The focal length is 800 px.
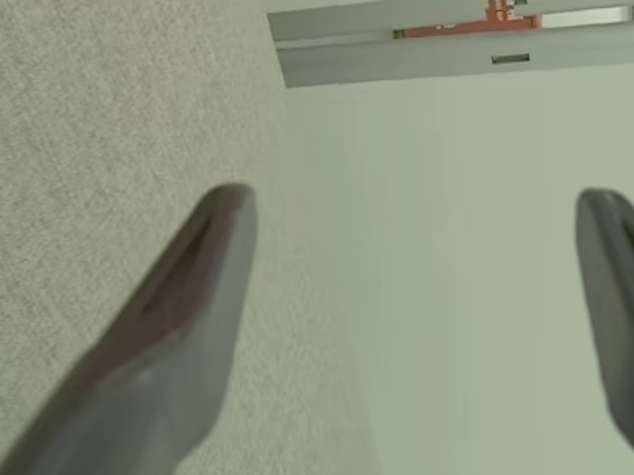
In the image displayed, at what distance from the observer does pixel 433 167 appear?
0.819m

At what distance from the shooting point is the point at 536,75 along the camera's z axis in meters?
0.737

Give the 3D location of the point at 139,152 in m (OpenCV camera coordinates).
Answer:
(-0.058, -0.029, 0.272)

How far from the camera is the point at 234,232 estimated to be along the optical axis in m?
0.096

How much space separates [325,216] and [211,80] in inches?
21.61

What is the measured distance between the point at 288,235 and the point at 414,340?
1.893 ft

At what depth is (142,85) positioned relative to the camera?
27.6 centimetres

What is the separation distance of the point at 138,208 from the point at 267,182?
0.129 metres

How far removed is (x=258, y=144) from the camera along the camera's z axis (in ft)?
1.277

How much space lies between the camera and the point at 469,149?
0.799 metres

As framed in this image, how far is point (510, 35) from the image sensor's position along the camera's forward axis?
72.0 centimetres

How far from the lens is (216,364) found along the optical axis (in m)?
0.088

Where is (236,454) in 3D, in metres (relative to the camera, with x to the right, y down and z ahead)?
(-0.031, 0.087, 0.338)

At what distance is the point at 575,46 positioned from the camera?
71.1cm

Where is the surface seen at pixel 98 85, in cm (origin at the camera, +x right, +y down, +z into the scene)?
(-6.6, -4.8, 25.0)

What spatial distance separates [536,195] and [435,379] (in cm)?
30.2
